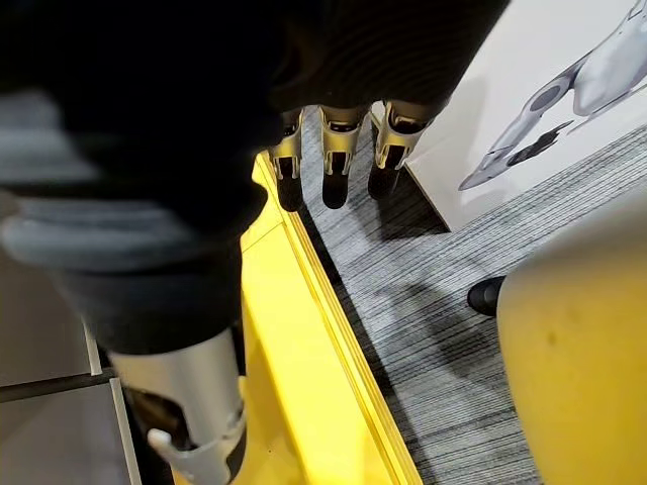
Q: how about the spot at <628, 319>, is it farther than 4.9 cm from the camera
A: Yes.
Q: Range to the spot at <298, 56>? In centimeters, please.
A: 5.1 cm.
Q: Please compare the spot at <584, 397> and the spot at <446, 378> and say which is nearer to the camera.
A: The spot at <584, 397>.
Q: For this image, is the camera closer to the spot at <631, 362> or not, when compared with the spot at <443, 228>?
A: Yes.
